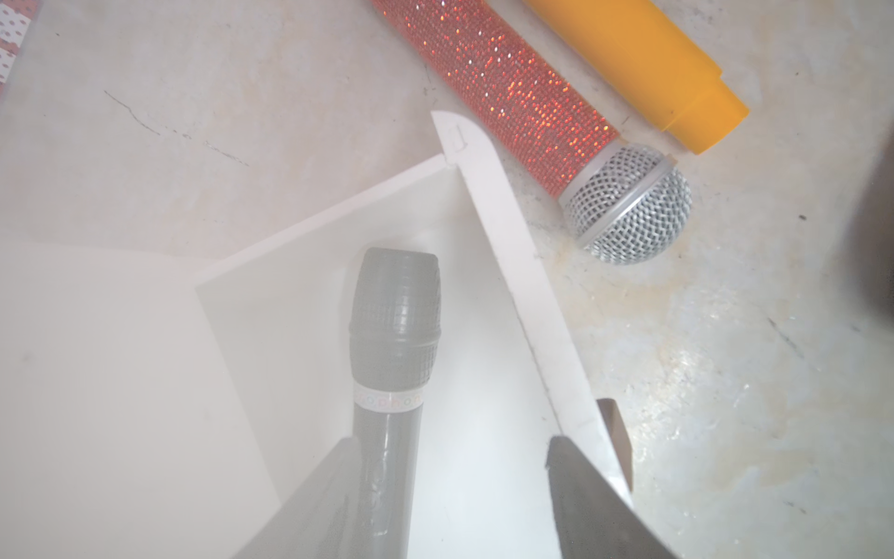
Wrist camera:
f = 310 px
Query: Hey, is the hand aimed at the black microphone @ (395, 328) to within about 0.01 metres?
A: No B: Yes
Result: A: No
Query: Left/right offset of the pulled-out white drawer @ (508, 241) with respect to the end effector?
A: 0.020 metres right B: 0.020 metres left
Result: A: 0.020 metres right
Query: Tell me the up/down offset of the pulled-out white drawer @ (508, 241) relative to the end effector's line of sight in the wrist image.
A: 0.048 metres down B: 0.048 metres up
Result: B: 0.048 metres up
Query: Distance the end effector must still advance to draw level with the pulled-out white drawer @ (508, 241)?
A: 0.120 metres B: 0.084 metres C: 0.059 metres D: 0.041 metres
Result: D: 0.041 metres
